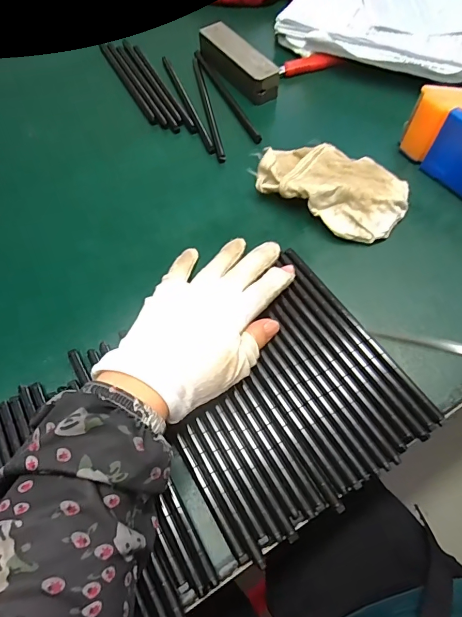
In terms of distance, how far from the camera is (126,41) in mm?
503

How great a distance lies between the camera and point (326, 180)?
0.344m

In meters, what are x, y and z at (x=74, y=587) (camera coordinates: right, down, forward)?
(-0.067, 0.118, 0.167)

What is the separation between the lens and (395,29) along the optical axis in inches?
18.69

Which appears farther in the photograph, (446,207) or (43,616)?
(446,207)

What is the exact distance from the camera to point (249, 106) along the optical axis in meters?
0.449

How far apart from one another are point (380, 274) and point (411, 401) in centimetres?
11.3

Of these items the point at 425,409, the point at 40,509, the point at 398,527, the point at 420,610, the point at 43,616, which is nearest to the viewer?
the point at 43,616

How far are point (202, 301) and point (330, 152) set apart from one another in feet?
0.676

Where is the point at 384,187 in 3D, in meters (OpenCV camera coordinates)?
(0.137, -0.108, 0.351)

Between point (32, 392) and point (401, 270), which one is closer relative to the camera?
point (32, 392)

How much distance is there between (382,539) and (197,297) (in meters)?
0.287

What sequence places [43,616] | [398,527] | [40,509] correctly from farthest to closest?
[398,527] > [40,509] > [43,616]

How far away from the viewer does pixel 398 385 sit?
279 mm

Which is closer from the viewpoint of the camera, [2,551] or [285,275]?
[2,551]

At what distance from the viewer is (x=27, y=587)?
15.9 cm

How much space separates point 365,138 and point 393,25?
0.182 meters

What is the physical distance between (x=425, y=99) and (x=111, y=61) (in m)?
0.368

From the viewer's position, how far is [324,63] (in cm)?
47.0

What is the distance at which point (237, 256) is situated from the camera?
0.327m

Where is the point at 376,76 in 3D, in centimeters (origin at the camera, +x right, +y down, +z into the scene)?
(16.9, -26.9, 45.6)

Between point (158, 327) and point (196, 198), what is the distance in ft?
0.535

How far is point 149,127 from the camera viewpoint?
17.14 inches
